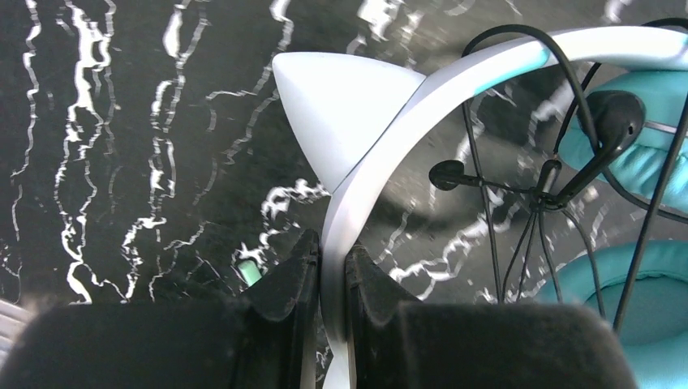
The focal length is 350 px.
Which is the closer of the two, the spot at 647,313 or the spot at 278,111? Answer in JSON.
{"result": "spot at 647,313"}
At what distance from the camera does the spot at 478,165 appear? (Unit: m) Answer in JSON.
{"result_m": 0.230}
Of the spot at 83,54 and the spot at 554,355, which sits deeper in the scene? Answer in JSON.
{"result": "spot at 83,54"}
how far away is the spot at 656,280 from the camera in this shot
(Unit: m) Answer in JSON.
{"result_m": 0.148}
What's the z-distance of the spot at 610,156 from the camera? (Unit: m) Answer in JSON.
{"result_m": 0.100}
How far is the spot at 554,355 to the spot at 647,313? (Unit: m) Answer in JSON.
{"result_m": 0.155}
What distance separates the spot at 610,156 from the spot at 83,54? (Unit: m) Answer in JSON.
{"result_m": 0.290}
